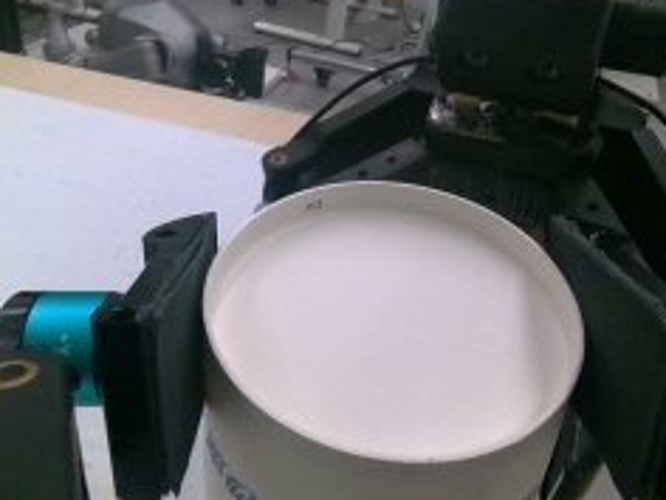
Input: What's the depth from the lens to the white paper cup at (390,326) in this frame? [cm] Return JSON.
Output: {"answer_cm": 8.6}
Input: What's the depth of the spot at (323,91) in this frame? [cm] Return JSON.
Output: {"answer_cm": 225.3}
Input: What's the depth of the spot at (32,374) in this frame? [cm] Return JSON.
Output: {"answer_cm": 6.8}
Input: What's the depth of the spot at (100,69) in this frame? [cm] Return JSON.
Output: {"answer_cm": 181.6}
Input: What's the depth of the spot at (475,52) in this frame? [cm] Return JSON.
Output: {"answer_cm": 16.0}
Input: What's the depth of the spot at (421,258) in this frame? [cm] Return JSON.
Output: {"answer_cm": 9.5}
